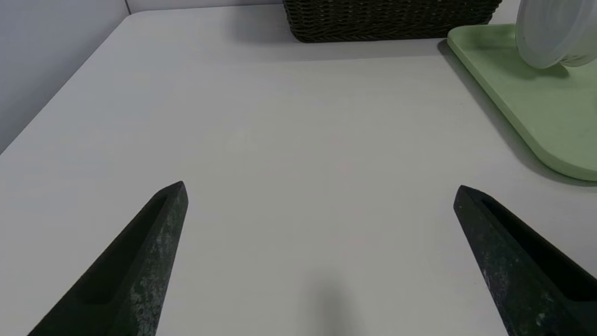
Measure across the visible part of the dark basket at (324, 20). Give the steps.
Actual size ≈ 23.3 cm
Edges: (288, 21), (487, 21)
Size in the image = 487 − 288 = 199 px
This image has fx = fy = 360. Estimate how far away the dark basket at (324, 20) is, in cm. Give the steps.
Depth = focal length × actual size ÷ size in the image = 360 × 23.3 ÷ 199 = 42.2 cm
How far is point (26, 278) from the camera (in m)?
0.215
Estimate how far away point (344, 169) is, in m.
0.269
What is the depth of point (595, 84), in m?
0.333
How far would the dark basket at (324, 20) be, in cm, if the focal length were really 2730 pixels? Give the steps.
Depth = focal length × actual size ÷ size in the image = 2730 × 23.3 ÷ 199 = 319.6 cm
